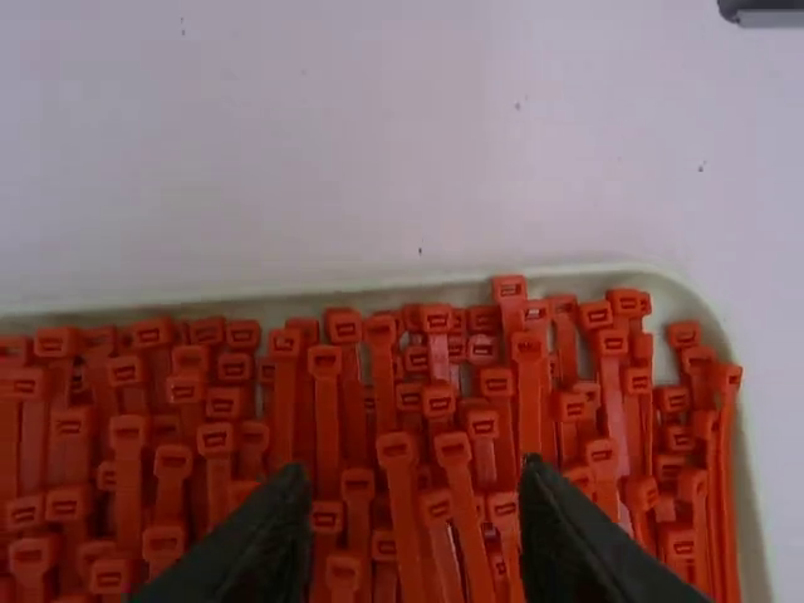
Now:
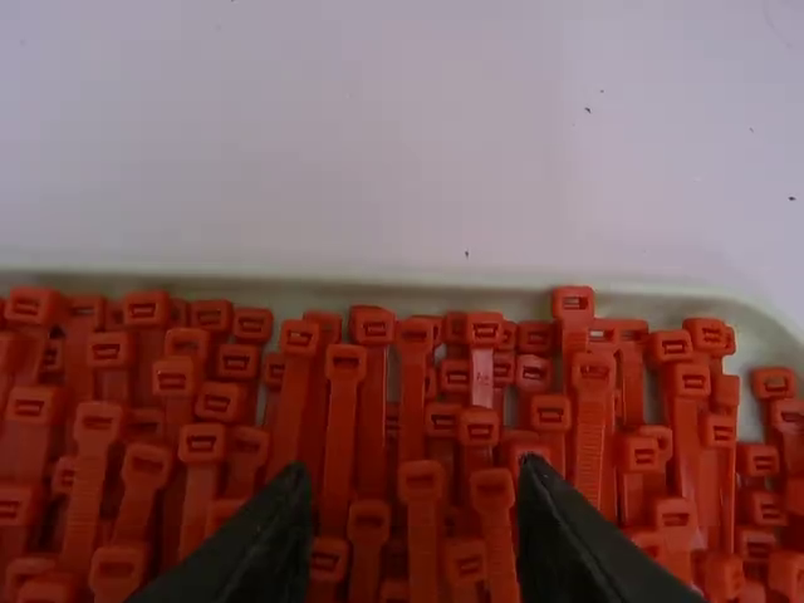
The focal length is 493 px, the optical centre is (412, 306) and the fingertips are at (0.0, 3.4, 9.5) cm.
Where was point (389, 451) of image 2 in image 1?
[368, 427]
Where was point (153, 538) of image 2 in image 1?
[187, 517]
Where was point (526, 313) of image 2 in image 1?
[473, 299]
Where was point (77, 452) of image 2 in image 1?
[114, 457]
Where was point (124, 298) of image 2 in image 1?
[132, 326]
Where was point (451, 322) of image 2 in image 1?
[409, 315]
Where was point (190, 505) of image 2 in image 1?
[212, 489]
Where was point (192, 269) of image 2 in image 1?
[187, 295]
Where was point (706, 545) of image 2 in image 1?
[629, 472]
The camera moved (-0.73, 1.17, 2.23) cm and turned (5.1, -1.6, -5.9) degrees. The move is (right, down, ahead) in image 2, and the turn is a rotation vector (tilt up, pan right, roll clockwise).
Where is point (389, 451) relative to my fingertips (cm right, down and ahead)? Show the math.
In image 1: (368, 427)
Lens distortion: small
Corrected for the turn = (368, 427) rotated by (-5.1, 1.6, 5.9) degrees = (366, 470)
Parallax in x = 366 - 389 = -23 px
Pixels from centre = 366 - 412 = -46 px
Depth = (focal length * move right - pixels from centre * move ahead) / parallax = (493 * (-0.73) - (-46) * 2.23) / (-23) = (-359.89 - (-102.58)) / (-23) = -257.31 / (-23) = 11.2 cm
Right of the camera = (x - centre x) * depth / focal length = (389 - 412) * 11.2 / 493 = -0.5 cm
Down from the camera = (y - centre y) * depth / focal length = (451 - 306) * 11.2 / 493 = 3.3 cm
From the fingertips = (right, down, depth) - fingertips = (-0.5, 3.3, 11.2) - (0.0, 3.4, 9.5) = (-0.5, -0.1, 1.7) cm
Would closing now pinch that exact spot? no
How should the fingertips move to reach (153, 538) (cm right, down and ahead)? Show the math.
In image 1: (187, 517)
Lens distortion: small
Corrected for the turn = (187, 517) rotated by (-5.1, 1.6, 5.9) degrees = (171, 543)
Parallax in x = 171 - 153 = 18 px
Pixels from centre = 171 - 412 = -241 px
Depth = (focal length * move right - pixels from centre * move ahead) / parallax = (493 * (-0.73) - (-241) * 2.23) / 18 = (-359.89 - (-537.43)) / 18 = 177.54 / 18 = 9.9 cm
Right of the camera = (x - centre x) * depth / focal length = (153 - 412) * 9.9 / 493 = -5.2 cm
Down from the camera = (y - centre y) * depth / focal length = (538 - 306) * 9.9 / 493 = 4.7 cm
From the fingertips = (right, down, depth) - fingertips = (-5.2, 4.7, 9.9) - (0.0, 3.4, 9.5) = (-5.2, 1.3, 0.4) cm
Would closing now pinch that exact spot? no
